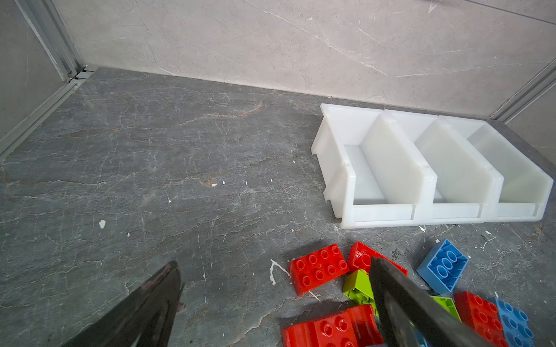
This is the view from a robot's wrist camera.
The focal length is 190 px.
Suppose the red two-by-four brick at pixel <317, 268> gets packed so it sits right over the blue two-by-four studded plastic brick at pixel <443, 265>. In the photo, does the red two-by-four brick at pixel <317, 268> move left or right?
right

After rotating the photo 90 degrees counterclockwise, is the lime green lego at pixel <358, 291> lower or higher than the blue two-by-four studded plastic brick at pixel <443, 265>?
lower

